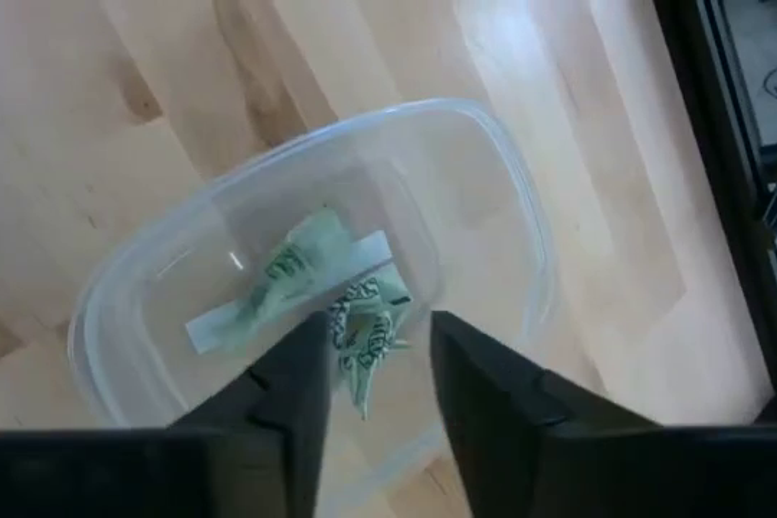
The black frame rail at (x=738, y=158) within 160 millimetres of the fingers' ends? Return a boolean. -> false
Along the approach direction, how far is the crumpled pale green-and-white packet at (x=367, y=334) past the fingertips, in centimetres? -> 5.0 centimetres
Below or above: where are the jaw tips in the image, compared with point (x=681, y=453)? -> above
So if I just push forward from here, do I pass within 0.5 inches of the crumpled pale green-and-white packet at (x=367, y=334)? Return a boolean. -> false
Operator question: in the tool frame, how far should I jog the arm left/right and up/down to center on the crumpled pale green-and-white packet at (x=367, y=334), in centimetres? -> left: 0.3 centimetres, down: 2.8 centimetres
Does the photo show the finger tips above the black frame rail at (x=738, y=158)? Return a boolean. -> false
